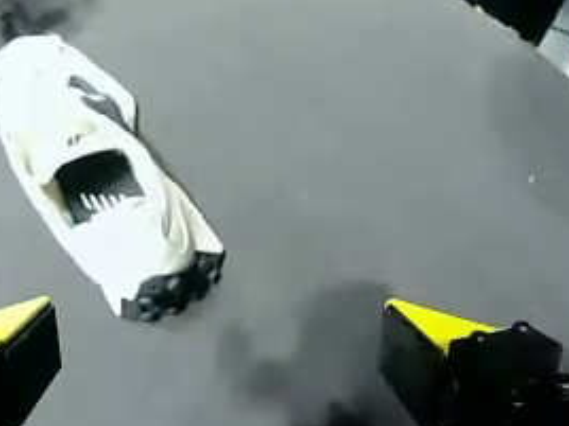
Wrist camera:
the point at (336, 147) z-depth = 34.6 centimetres
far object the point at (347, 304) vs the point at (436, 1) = the point at (436, 1)
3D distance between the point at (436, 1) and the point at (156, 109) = 29.1 centimetres
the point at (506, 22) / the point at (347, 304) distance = 61.8 centimetres
